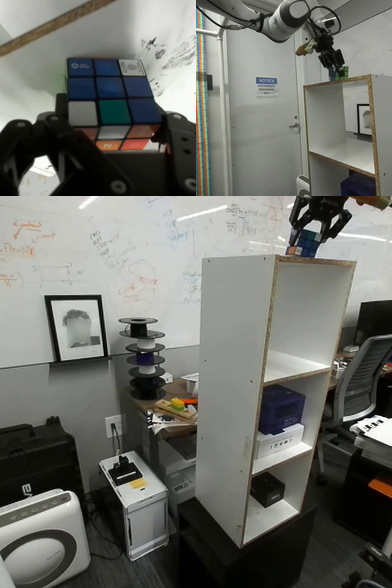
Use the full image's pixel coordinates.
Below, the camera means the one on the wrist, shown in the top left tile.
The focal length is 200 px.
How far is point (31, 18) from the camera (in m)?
0.42
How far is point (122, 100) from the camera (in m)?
0.14
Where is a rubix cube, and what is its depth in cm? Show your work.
Location: (109, 89)
Opposite edges: (67, 104), (156, 104)
Size in the image = 156 - 67 = 89 px
Real size ~ 6.0 cm
Distance from the camera = focal length * real size / size in the image = 200 * 6.0 / 89 = 13.5 cm
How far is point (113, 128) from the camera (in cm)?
12.9
